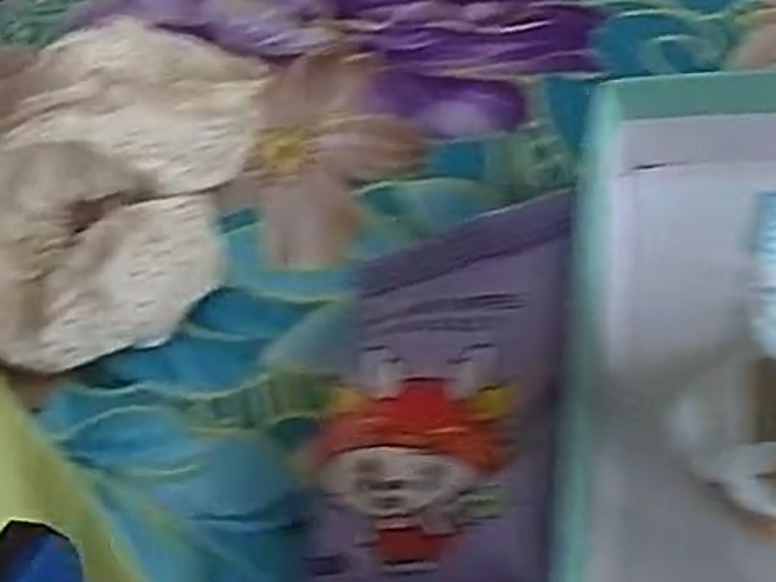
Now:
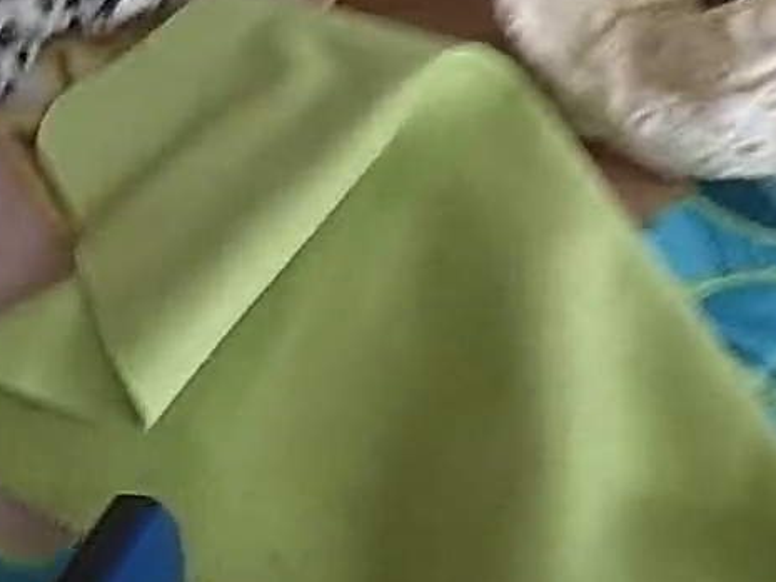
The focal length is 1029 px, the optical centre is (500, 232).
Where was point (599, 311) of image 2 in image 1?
[0, 463]
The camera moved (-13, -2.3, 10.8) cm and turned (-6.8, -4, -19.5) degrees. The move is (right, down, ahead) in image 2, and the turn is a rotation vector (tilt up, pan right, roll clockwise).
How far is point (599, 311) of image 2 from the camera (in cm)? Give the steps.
Same point in image 1: (0, 463)
Lens distortion: too large to triangulate
Depth: about 13.7 cm
